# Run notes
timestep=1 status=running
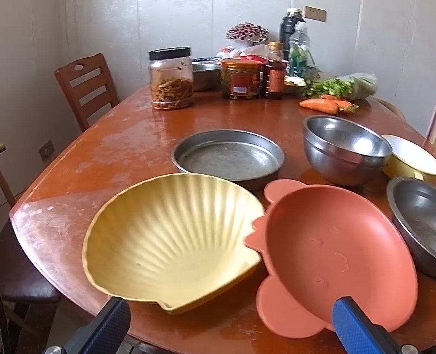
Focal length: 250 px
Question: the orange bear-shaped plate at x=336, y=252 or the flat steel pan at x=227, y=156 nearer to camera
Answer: the orange bear-shaped plate

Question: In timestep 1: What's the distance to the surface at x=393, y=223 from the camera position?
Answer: 18.7 cm

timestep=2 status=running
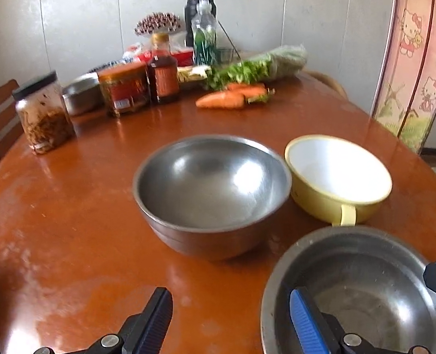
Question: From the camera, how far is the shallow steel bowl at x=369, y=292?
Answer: 15.1 cm

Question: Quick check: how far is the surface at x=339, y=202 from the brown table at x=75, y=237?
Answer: 25.0 cm

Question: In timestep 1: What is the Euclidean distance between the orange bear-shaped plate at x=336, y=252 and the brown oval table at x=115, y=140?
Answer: 38.0 cm

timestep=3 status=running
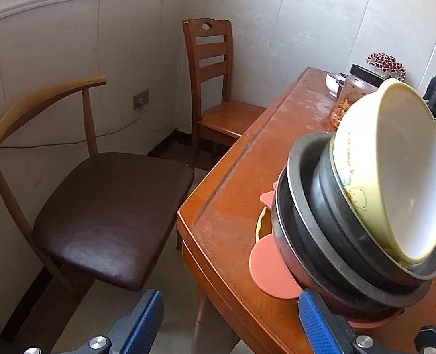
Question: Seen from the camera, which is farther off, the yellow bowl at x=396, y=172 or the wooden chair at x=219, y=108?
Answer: the wooden chair

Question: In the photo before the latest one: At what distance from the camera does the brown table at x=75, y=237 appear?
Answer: 21.6 cm

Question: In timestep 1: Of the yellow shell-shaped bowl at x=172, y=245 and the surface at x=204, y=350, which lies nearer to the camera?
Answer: the surface at x=204, y=350

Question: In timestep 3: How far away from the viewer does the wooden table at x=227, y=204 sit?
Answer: 23.1 cm

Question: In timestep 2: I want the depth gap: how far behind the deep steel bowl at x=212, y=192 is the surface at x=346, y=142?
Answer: 4.4 cm

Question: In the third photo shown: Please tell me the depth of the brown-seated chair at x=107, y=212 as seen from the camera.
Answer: 59.1 cm

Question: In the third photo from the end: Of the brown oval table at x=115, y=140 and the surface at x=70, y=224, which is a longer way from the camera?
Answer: the brown oval table at x=115, y=140

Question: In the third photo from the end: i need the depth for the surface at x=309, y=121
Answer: 29.7 cm

